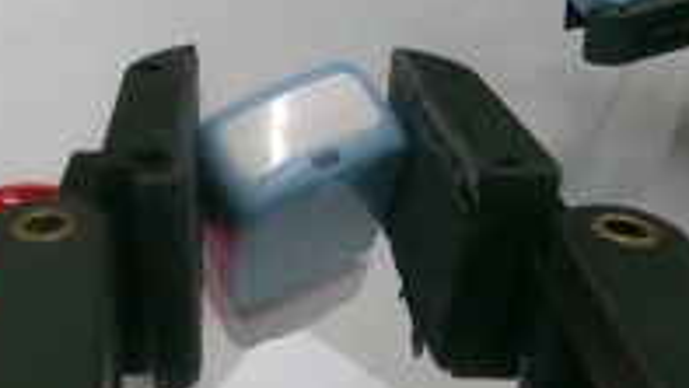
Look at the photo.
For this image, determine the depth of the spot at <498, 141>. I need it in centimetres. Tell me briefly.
Close to 9 centimetres.
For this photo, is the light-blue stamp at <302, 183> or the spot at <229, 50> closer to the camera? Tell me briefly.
The light-blue stamp at <302, 183> is closer.
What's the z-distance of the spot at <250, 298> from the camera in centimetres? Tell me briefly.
Depth: 11 centimetres.
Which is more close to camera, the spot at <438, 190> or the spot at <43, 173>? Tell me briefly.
The spot at <438, 190>.
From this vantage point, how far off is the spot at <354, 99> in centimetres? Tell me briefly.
The camera is 9 centimetres from the spot at <354, 99>.
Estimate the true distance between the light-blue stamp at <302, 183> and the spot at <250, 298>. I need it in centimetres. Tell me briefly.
Around 2 centimetres.
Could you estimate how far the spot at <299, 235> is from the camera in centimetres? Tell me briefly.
10 centimetres from the camera.
